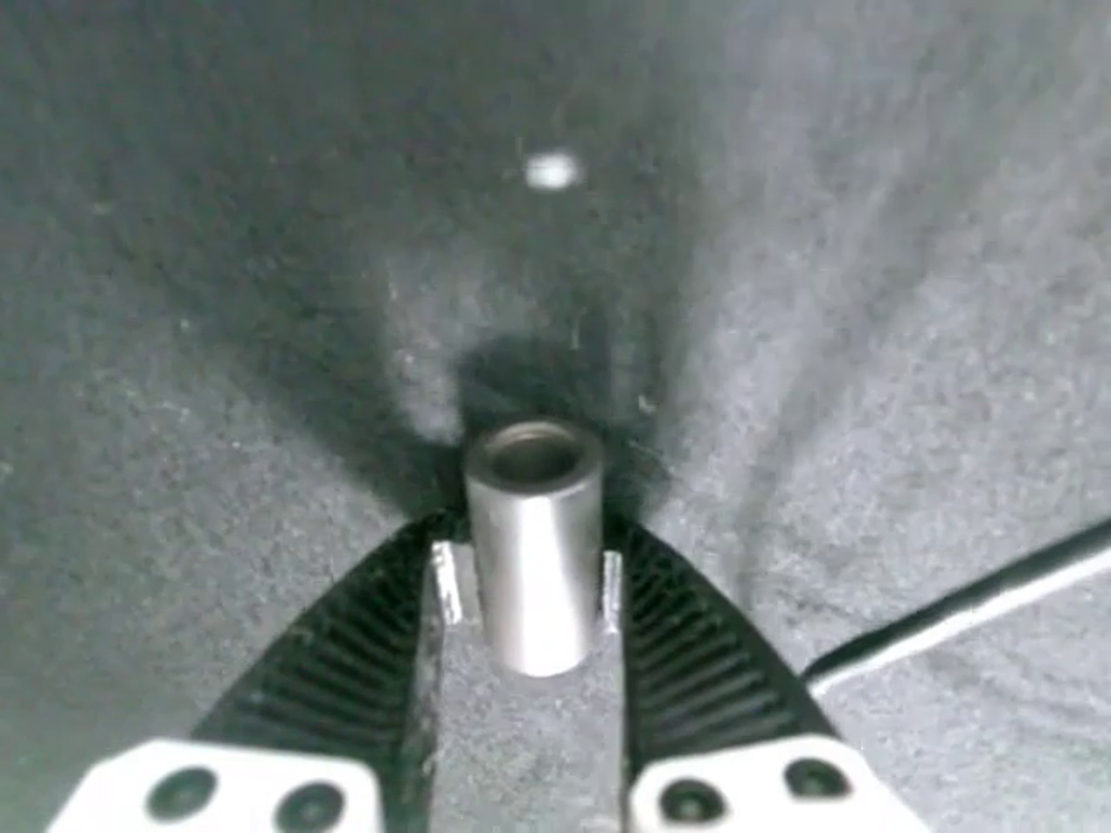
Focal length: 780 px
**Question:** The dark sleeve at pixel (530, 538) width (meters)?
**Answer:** Around 0.020 meters.

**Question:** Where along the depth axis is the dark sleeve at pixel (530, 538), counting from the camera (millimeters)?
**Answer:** Around 111 millimeters.

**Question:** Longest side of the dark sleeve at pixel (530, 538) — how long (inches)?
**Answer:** Around 1.6 inches.

